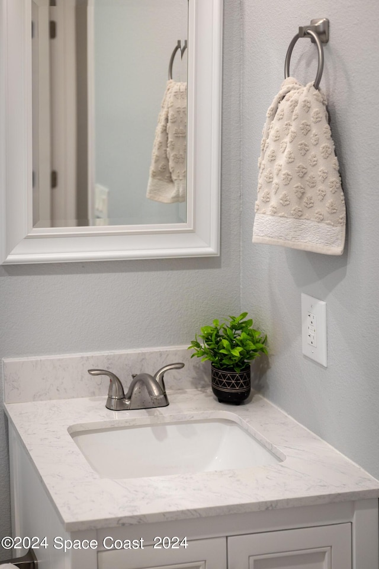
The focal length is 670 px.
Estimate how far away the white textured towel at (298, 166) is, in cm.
124.9
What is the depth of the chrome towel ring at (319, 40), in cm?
128.0
